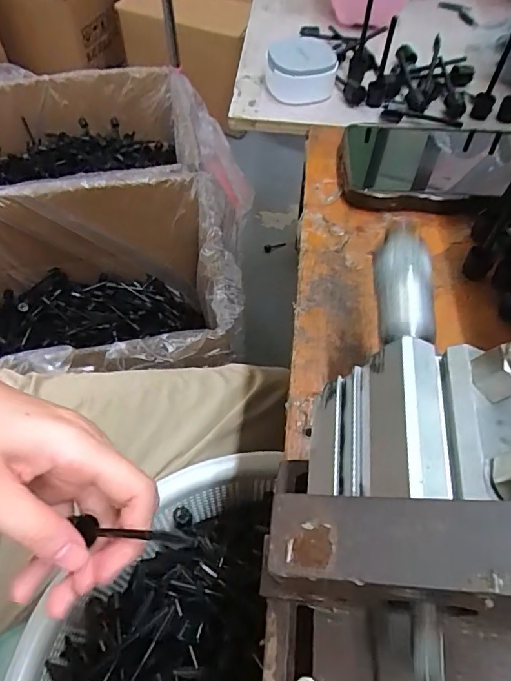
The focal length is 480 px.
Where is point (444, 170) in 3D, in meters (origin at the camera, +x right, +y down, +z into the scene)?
(0.167, -0.150, 0.422)

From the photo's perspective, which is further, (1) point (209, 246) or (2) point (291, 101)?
(1) point (209, 246)

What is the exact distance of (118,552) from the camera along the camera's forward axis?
0.702ft

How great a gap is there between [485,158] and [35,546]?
0.430 meters

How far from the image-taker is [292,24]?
461 millimetres

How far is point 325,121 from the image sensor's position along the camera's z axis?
38.2 centimetres

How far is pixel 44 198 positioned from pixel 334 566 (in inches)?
28.98

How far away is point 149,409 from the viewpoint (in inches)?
16.26

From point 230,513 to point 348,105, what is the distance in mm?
367

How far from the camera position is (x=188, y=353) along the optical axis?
22.32 inches

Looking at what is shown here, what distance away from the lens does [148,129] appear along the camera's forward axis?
0.991 m

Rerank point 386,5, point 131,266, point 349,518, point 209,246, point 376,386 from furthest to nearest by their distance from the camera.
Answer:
point 131,266 > point 209,246 > point 386,5 > point 376,386 > point 349,518

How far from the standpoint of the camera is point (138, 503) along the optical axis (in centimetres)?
22.0

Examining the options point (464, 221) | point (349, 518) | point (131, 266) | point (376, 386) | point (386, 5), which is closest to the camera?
point (349, 518)

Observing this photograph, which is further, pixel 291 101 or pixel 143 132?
pixel 143 132

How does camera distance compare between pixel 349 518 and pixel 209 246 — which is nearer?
pixel 349 518

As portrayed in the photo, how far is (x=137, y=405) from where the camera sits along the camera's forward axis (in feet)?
1.367

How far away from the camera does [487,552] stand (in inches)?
4.10

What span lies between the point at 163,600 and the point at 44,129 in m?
0.925

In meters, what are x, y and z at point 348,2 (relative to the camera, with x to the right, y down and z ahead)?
(0.098, -0.358, 0.507)

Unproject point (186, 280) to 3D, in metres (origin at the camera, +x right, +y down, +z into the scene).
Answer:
(-0.124, -0.109, 0.864)

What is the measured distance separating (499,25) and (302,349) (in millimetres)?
384

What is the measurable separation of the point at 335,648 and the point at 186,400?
0.274 meters
